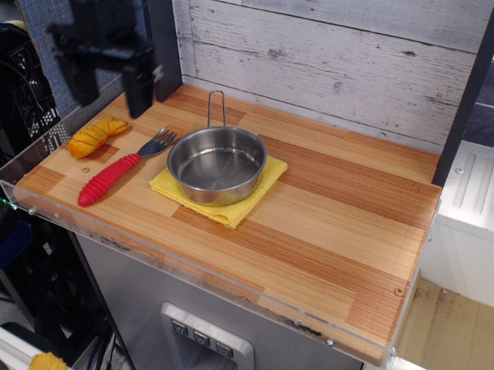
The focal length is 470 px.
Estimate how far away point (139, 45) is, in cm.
36.4
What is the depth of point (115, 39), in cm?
37.3
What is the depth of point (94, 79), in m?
0.42
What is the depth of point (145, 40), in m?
0.37
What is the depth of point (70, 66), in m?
0.39
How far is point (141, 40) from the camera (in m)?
0.37
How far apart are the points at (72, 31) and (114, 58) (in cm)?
4.1
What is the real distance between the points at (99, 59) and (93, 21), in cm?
3.7
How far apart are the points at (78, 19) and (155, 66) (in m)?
0.07
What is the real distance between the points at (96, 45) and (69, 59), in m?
0.04
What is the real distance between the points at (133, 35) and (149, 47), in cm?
2.7
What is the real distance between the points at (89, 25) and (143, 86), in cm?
6.0
